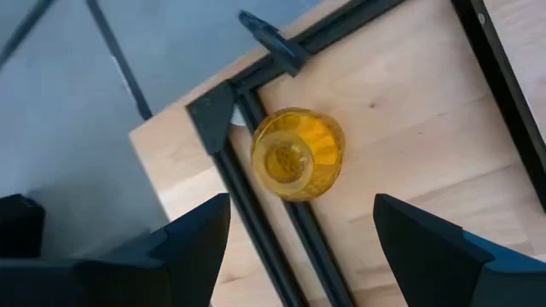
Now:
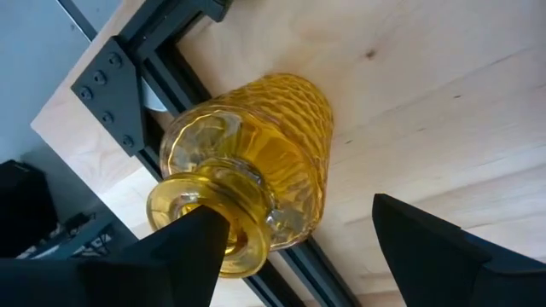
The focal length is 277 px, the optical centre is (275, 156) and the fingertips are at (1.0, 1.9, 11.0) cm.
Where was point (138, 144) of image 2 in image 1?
[217, 146]
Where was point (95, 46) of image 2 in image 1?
[210, 84]
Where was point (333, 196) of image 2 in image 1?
[340, 198]
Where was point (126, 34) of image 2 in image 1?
[234, 79]
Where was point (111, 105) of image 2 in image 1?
[209, 118]
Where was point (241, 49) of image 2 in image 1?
[297, 95]
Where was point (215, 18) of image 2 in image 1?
[293, 75]
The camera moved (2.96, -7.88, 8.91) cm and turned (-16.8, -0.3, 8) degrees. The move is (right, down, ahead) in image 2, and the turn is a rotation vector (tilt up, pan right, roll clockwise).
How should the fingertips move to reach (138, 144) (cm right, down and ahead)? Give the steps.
Match in image 1: (217, 146)
Lens distortion: small
With the camera's turn undone = (217, 146) rotated by (16.8, 0.3, -8) degrees = (209, 70)
Parallax in y = 70 - 144 = -74 px
Pixels from centre = 70 - 156 = -86 px
Depth = (focal length · move down - pixels from centre · move ahead) / parallax = (277 · (-7.88) - (-86) · 8.91) / (-74) = (-2182.76 - (-766.26)) / (-74) = -1416.5 / (-74) = 19.1 cm
Right of the camera = (x - centre x) · depth / focal length = (138 - 275) · 19.1 / 277 = -9.4 cm
Down from the camera = (y - centre y) · depth / focal length = (144 - 156) · 19.1 / 277 = -0.8 cm
Offset = (right, down, depth) - fingertips = (-9.4, -0.8, 19.1) - (1.0, 1.9, 11.0) = (-10.4, -2.7, 8.1) cm
Between the fingers? no
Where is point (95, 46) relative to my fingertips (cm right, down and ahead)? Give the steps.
Match in image 1: (210, 84)
Lens distortion: small
With the camera's turn undone = (210, 84) rotated by (16.8, 0.3, -8) degrees = (187, -1)
Parallax in x = 187 - 95 = 92 px
Pixels from centre = 187 - 275 = -88 px
Depth = (focal length · move right - pixels from centre · move ahead) / parallax = (277 · 2.96 - (-88) · 8.91) / 92 = (819.92 - (-784.08)) / 92 = 1604 / 92 = 17.4 cm
Right of the camera = (x - centre x) · depth / focal length = (95 - 275) · 17.4 / 277 = -11.3 cm
Down from the camera = (y - centre y) · depth / focal length = (46 - 156) · 17.4 / 277 = -6.9 cm
Offset = (right, down, depth) - fingertips = (-11.3, -6.9, 17.4) - (1.0, 1.9, 11.0) = (-12.3, -8.8, 6.4) cm
Between the fingers? no
